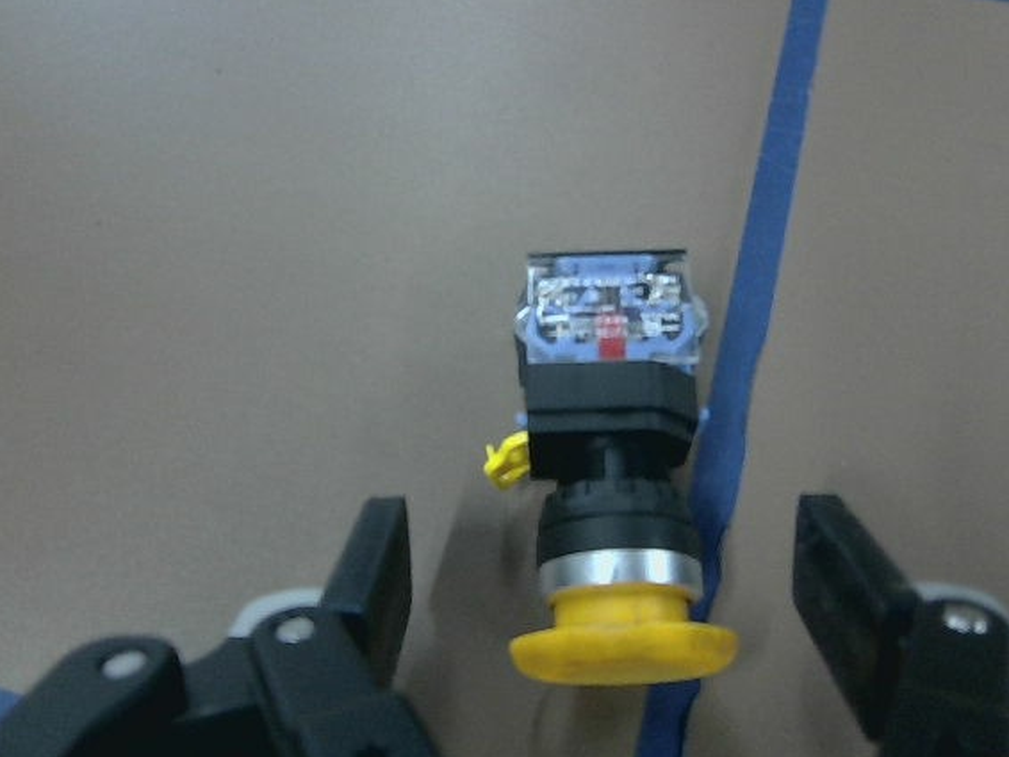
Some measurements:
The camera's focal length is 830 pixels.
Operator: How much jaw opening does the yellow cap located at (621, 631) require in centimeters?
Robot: 1.7
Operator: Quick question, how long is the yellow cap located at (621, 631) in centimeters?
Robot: 3.4
